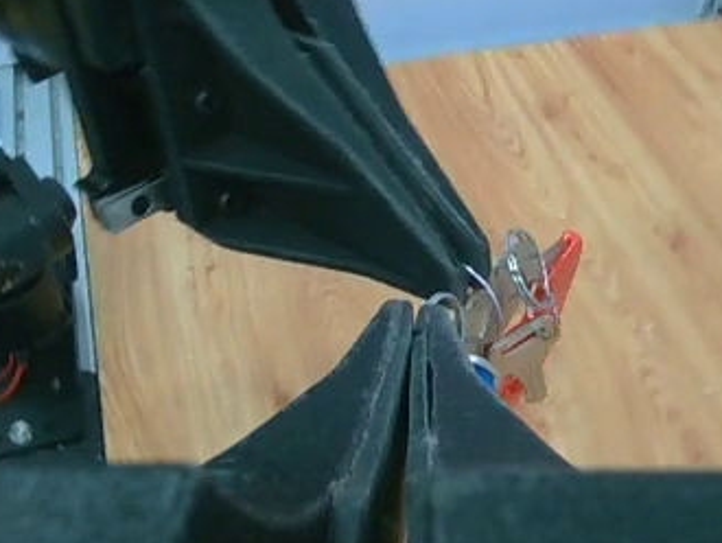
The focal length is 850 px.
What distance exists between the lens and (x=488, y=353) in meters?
0.204

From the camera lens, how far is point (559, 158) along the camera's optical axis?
2.484 ft

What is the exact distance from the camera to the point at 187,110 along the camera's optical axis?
0.215 meters

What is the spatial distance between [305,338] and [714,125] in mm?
457

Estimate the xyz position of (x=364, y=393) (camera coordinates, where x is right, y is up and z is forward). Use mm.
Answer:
(1, -14, 102)

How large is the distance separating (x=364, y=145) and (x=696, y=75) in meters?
0.754

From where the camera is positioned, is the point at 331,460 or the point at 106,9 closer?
the point at 331,460

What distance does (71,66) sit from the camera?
213 millimetres

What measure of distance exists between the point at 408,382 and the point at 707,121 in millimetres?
782

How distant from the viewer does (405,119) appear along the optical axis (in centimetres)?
20.3

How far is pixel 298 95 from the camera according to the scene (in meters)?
0.194

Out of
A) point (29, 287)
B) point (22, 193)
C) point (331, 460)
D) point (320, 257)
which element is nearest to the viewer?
point (331, 460)

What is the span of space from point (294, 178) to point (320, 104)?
2.2 centimetres

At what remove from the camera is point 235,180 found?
0.230 m

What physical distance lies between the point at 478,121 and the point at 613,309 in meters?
0.236

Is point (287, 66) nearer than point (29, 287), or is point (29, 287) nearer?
point (287, 66)

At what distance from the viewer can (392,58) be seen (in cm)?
90.9

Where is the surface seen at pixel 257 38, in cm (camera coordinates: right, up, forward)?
(-2.3, 5.3, 19.2)

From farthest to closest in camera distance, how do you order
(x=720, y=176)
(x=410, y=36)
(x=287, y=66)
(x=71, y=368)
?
(x=410, y=36) > (x=720, y=176) > (x=71, y=368) > (x=287, y=66)

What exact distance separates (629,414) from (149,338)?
343 millimetres

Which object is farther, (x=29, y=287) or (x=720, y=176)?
(x=720, y=176)

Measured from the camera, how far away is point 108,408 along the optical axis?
0.593 metres

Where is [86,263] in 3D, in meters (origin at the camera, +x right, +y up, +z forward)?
(-0.206, 0.007, 0.669)
